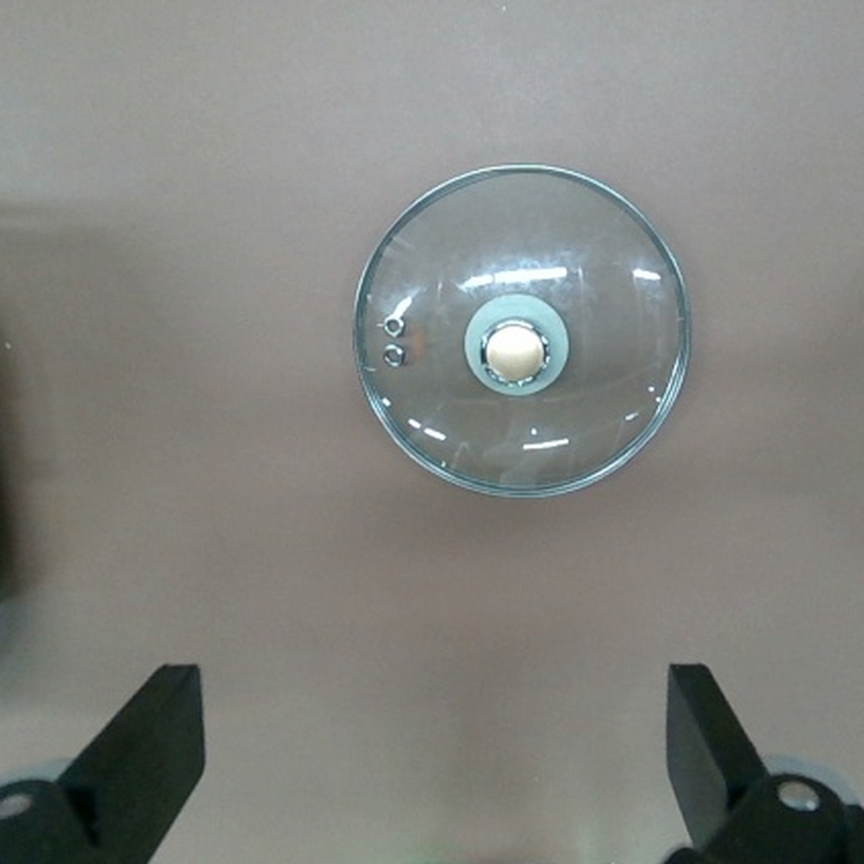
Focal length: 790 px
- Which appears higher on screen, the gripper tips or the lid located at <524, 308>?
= the lid located at <524, 308>
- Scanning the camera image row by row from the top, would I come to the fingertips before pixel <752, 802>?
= yes
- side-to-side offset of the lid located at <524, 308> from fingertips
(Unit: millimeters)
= 35 to the right
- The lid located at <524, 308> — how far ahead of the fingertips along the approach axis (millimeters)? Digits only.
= 387
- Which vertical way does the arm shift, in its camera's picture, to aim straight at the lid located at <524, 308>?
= up
